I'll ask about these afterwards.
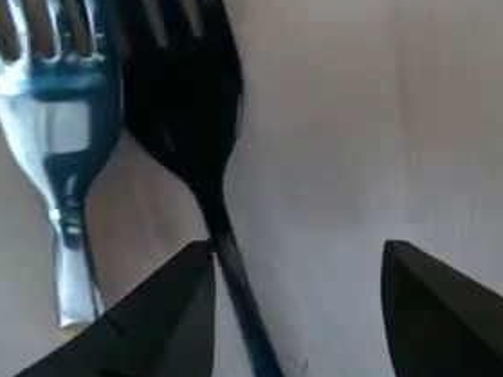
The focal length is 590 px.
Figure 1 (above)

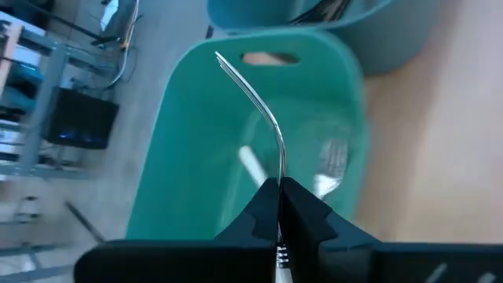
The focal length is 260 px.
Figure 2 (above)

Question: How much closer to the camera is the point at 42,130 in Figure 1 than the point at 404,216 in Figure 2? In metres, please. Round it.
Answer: 0.11 m.

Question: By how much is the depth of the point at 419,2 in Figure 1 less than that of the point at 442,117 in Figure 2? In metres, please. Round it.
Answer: 0.11 m.

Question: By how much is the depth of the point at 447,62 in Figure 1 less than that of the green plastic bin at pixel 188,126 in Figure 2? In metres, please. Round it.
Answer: 0.17 m.

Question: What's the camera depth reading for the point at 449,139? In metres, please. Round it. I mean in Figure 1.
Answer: 0.11 m.

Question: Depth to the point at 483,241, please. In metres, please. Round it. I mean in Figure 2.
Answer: 0.18 m.

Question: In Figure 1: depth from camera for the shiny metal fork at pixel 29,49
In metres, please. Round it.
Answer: 0.10 m.

